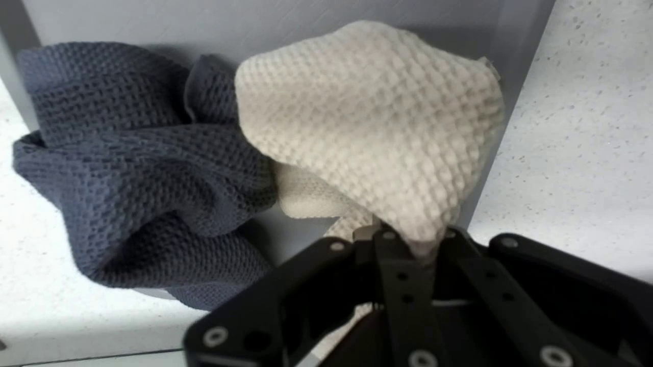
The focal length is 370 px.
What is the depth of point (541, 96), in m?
0.250
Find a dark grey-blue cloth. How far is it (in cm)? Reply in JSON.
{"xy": [139, 158], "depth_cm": 17.8}
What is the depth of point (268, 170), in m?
0.224
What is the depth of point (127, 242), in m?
0.196
